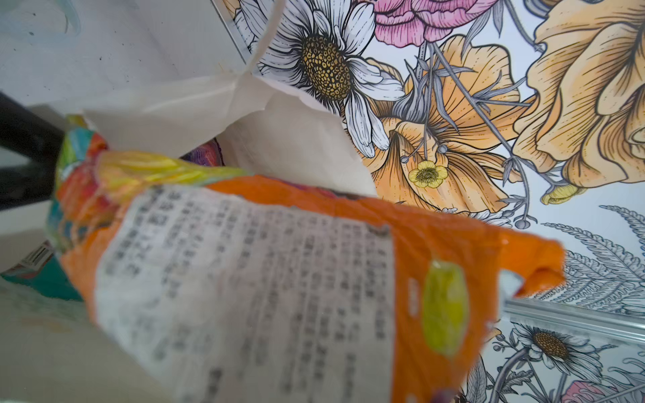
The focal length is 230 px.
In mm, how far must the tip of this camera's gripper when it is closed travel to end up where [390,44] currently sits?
372

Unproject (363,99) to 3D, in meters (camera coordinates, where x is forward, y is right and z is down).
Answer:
(0.389, 0.082, -0.184)

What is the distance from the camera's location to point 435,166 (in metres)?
0.40

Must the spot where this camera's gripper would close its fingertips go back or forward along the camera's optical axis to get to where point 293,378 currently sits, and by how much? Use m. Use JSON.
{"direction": "back", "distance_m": 0.045}

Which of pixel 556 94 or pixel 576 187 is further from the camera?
pixel 576 187

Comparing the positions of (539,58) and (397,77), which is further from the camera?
(397,77)

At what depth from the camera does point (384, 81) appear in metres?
0.35

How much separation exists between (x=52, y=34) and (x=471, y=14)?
0.46 metres

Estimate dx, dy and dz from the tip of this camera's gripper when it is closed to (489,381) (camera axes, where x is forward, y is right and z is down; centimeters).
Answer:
(36.0, 35.2, 26.5)

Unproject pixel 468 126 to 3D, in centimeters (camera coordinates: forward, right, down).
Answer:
(33.9, 22.9, -12.3)

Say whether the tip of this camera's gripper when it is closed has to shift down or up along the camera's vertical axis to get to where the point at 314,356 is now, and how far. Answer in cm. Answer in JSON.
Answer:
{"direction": "up", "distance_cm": 2.0}

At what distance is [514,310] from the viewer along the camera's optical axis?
0.50 metres

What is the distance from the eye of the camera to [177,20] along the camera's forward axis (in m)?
0.33

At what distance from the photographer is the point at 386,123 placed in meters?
0.40

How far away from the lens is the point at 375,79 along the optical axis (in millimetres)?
359

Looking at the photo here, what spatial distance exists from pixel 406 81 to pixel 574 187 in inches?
11.08

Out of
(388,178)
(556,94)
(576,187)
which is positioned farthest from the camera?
(388,178)

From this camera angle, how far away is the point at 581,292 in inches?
16.57

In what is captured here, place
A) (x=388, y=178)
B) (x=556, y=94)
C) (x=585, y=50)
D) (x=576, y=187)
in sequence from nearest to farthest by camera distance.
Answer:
(x=585, y=50) → (x=556, y=94) → (x=576, y=187) → (x=388, y=178)

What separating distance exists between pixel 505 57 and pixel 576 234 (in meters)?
0.30

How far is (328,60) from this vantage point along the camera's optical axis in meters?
0.38

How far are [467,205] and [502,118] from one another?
0.16 metres

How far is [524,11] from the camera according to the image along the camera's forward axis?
0.807 feet

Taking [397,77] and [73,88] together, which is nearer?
[73,88]

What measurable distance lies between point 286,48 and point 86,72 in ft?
0.92

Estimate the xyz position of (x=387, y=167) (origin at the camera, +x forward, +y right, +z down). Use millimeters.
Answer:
(454, 145, -86)

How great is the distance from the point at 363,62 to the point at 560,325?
60.9 centimetres
